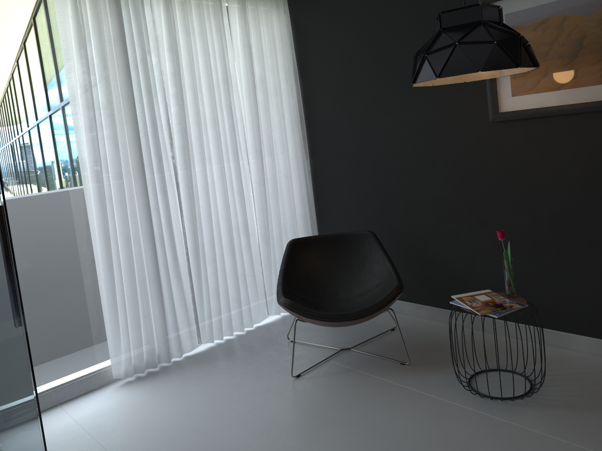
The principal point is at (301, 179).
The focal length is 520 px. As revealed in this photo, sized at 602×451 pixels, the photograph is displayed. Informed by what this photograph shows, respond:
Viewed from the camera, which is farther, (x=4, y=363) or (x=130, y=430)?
(x=130, y=430)

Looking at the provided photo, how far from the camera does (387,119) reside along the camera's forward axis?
144 inches

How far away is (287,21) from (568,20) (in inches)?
83.2

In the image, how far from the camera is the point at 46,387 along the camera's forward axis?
3018mm

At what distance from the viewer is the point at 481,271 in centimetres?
329

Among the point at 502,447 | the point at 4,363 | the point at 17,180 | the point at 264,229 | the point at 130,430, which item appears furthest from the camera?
the point at 264,229

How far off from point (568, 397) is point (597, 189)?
1056 mm

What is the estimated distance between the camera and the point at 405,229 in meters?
3.68

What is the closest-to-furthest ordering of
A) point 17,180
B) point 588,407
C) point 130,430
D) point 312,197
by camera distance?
1. point 588,407
2. point 130,430
3. point 17,180
4. point 312,197

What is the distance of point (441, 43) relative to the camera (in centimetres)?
237

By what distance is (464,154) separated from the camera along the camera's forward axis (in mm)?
3256

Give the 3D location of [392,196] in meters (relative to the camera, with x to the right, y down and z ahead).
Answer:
(0.66, 0.12, 3.73)

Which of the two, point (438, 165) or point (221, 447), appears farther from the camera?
point (438, 165)

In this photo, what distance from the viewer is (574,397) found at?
97.2 inches

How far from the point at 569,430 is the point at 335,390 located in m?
1.12

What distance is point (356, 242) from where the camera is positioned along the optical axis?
11.7ft

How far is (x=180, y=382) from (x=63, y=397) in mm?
671

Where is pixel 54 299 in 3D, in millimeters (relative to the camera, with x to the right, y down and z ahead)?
(-1457, 715, 3075)

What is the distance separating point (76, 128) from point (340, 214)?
6.71ft

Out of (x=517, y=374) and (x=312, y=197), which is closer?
(x=517, y=374)

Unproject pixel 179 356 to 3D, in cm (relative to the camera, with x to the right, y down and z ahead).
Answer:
(-81, 118, 346)

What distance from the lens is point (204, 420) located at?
8.72ft

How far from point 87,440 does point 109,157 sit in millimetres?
1573
